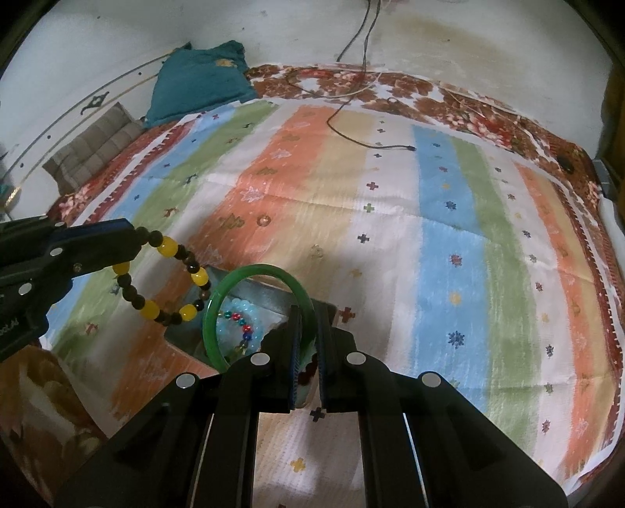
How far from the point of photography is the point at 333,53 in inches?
28.42

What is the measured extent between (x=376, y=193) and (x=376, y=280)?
161mm

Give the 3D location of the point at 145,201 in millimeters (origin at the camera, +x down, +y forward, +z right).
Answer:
(-109, 389, -331)

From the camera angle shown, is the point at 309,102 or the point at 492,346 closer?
the point at 492,346

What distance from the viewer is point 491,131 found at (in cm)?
55.8

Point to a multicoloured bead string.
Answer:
(240,322)

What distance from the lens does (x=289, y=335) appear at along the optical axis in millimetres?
93

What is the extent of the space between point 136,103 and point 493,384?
1322 mm

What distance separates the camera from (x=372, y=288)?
0.917 ft

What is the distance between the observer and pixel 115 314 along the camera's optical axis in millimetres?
246

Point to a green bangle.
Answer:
(252, 270)

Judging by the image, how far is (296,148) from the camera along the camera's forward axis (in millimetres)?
461

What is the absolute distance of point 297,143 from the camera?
1.550ft

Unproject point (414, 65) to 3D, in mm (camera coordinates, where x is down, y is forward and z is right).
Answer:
(-743, 651, 400)

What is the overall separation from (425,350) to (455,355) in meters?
0.041

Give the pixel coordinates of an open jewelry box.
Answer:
(249, 293)

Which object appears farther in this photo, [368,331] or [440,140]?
[440,140]

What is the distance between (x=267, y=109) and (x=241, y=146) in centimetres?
21.7

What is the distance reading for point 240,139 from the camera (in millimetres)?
497

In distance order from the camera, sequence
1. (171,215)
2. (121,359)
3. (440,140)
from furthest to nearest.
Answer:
(440,140) > (171,215) > (121,359)
